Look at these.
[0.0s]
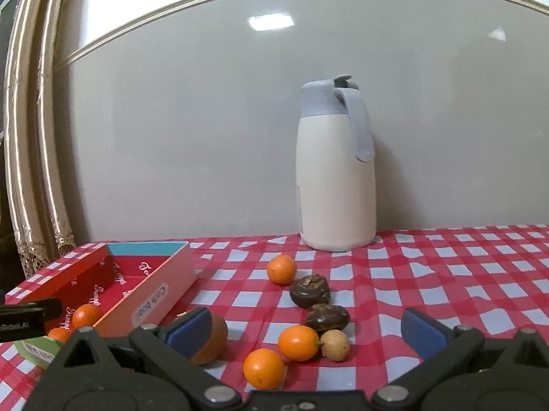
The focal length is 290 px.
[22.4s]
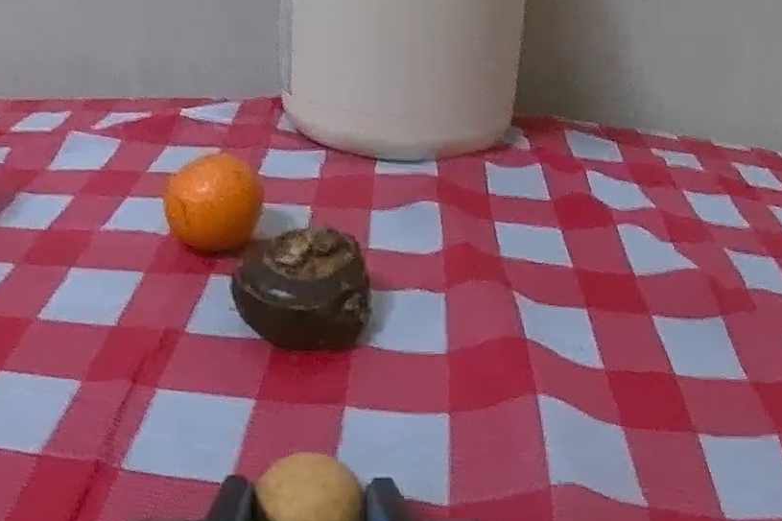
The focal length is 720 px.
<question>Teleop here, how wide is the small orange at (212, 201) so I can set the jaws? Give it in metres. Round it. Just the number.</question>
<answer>0.04</answer>
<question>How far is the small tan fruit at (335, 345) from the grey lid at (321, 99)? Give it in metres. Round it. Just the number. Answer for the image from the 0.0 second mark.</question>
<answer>0.33</answer>
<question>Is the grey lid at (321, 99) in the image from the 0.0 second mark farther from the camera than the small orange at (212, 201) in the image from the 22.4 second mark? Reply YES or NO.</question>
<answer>YES</answer>
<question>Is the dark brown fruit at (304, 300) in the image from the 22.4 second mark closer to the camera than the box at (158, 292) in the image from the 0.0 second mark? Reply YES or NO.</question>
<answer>YES</answer>
